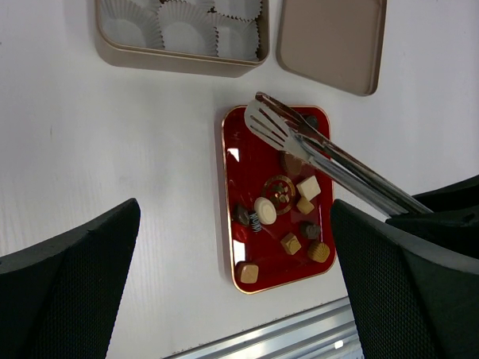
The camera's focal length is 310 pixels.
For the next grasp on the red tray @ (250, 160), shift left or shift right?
right
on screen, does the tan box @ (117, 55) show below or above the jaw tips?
above
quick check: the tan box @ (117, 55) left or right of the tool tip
left
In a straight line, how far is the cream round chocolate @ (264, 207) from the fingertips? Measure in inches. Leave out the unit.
10.4
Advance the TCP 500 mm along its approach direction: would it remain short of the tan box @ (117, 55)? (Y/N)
N
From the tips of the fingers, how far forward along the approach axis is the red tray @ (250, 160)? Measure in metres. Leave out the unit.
0.191
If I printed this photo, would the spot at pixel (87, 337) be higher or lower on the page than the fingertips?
lower
